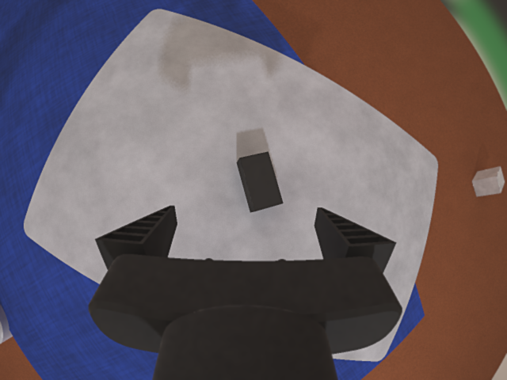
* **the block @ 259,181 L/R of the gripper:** right
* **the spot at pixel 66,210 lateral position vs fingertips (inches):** 9 left
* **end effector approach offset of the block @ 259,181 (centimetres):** 11
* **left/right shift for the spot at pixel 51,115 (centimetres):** 29 left
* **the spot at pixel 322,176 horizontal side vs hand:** right
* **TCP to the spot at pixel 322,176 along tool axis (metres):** 0.15
